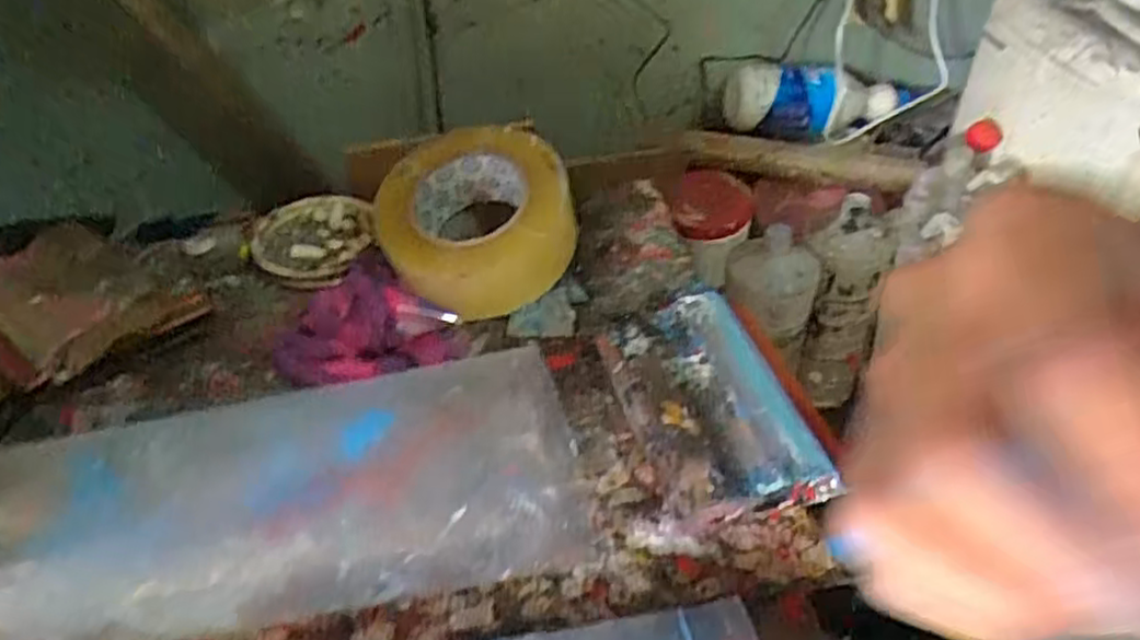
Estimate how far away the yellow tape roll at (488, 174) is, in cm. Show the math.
Endpoints: (373, 225), (577, 225)
Real span ≈ 14.1 cm
Apparent span = 577 - 373 = 204 px
Focal length ≈ 810 px
Distance from the camera = focal length × real span / apparent span = 810 × 14.1 / 204 = 56.0 cm
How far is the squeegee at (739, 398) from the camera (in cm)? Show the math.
Endpoints: (674, 297), (817, 505)
Real span ≈ 15.0 cm
Apparent span = √((817 - 674)² + (505 - 297)²) = 252 px
Distance from the camera = focal length × real span / apparent span = 810 × 15.0 / 252 = 48.2 cm
